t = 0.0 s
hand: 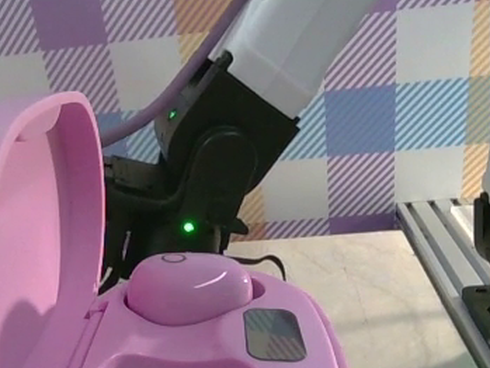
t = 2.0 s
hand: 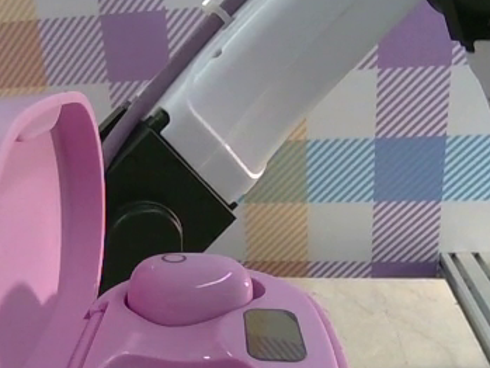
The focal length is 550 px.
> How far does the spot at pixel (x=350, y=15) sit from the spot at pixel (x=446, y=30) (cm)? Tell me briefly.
Best guess: 49cm.
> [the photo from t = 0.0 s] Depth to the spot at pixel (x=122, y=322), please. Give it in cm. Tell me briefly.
I'd estimate 8cm.
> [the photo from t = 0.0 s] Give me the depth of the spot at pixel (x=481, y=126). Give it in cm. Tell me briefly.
I'd estimate 73cm.
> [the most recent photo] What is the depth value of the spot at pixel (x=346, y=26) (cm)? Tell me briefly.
25cm or so.
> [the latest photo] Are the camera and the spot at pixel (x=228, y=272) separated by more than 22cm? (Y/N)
N.
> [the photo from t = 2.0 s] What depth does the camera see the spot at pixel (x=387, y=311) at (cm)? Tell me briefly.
The depth is 63cm.
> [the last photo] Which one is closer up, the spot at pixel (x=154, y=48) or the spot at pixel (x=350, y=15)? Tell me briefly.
The spot at pixel (x=350, y=15), I think.
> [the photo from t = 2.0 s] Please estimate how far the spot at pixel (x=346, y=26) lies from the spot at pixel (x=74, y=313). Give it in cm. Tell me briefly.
Around 20cm.
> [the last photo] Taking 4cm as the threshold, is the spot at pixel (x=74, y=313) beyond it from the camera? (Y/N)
Y.
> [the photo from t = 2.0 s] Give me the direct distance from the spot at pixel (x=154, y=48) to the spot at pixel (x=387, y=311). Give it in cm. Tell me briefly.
I get 43cm.
